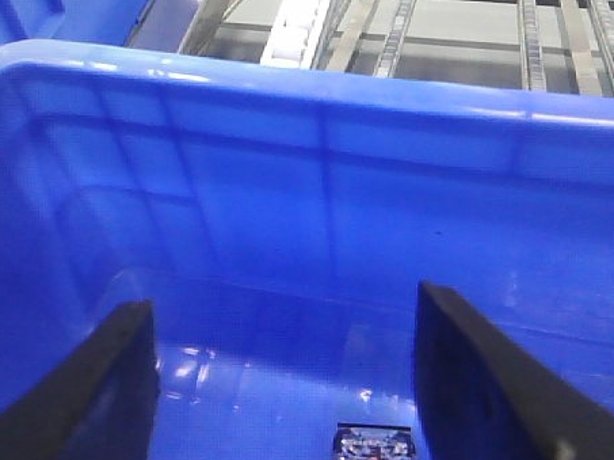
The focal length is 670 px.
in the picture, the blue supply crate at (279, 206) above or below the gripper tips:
above
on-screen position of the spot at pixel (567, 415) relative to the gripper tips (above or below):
below
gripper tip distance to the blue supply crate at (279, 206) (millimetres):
183
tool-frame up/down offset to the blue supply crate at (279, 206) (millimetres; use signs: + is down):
53
